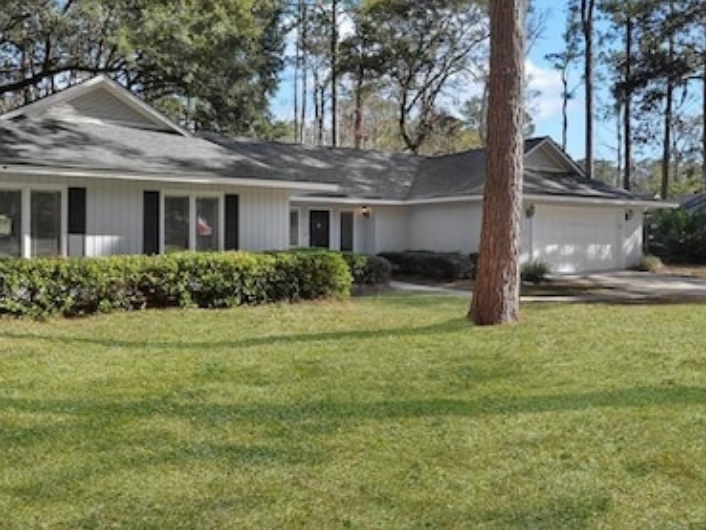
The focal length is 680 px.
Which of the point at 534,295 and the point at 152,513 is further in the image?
the point at 534,295

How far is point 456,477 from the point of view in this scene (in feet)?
14.0

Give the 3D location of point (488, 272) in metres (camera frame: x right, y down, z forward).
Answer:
(1.86, 0.10, 9.46)

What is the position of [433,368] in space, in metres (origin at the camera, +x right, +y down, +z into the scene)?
(0.82, 1.06, 7.10)

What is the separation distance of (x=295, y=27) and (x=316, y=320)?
2573 cm

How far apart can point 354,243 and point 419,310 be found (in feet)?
33.9

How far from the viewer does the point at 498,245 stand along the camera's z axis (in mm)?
9308

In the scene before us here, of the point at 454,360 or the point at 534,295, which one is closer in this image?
the point at 454,360

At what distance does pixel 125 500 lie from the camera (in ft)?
12.8

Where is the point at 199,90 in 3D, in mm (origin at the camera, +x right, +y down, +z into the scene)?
(-5567, -6320, 24173)

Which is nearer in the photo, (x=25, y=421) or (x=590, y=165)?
(x=25, y=421)

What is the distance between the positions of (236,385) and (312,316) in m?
4.54

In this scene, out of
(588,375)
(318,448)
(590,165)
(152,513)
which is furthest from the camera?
(590,165)

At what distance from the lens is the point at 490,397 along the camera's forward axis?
238 inches

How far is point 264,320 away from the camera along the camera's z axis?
10526 mm

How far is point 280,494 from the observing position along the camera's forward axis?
13.2 ft

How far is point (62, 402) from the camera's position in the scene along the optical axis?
18.9 feet

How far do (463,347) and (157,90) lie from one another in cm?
2030

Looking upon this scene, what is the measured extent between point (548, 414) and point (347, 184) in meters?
16.6

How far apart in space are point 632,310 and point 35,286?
9.63m

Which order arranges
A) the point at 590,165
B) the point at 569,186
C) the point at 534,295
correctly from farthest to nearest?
the point at 590,165, the point at 569,186, the point at 534,295

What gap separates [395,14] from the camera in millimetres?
30272

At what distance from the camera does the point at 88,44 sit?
939 inches
